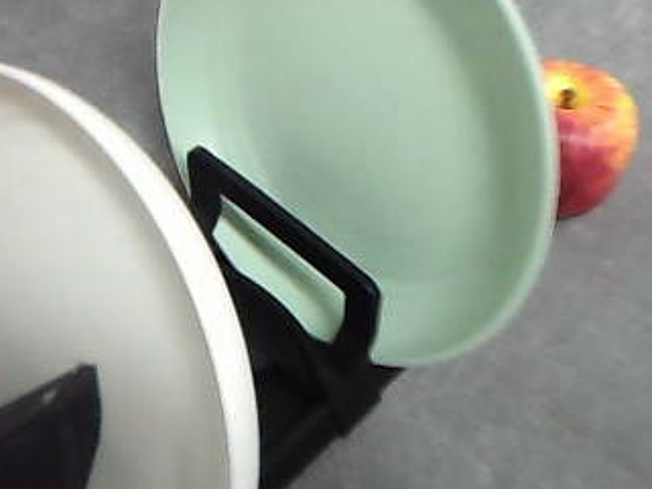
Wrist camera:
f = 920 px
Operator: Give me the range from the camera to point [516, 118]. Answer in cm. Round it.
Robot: 31 cm
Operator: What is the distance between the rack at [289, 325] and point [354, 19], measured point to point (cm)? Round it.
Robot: 13 cm
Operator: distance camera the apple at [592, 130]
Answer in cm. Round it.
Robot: 42 cm
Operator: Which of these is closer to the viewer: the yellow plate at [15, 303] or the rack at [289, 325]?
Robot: the yellow plate
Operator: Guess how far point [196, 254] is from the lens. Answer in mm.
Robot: 253 mm
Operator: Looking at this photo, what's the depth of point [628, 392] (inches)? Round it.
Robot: 16 in
